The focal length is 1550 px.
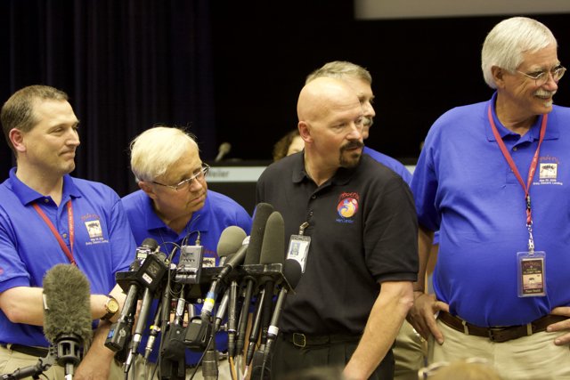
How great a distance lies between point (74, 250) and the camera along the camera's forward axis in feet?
20.1

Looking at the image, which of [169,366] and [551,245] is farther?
[551,245]

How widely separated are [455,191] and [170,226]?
1.28 meters

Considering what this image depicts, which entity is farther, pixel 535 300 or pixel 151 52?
pixel 151 52

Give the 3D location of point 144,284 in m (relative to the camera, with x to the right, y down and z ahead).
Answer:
(-0.41, 0.28, 4.57)

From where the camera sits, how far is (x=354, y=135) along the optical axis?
5.54 metres

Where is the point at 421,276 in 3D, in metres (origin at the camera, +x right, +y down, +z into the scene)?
(0.56, 0.36, 6.37)

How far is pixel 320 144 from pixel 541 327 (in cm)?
105

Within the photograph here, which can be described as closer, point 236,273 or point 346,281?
point 236,273

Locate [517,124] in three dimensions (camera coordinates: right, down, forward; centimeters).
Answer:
(88, -25, 588)

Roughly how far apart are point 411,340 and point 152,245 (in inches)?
108

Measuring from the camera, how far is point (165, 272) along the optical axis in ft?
15.2

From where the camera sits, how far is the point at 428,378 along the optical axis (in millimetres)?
3125

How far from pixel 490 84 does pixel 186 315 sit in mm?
1539

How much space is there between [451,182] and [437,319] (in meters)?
0.62

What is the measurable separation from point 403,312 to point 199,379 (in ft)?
3.68

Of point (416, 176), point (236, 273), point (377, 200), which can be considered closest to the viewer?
point (236, 273)

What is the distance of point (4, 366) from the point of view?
231 inches

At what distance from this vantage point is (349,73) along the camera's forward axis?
733 centimetres

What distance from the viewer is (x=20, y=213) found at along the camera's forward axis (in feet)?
19.9

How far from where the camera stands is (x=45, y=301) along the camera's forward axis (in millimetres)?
4722

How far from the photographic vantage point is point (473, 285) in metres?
5.66

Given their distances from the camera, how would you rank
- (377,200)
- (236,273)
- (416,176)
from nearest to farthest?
(236,273) < (377,200) < (416,176)
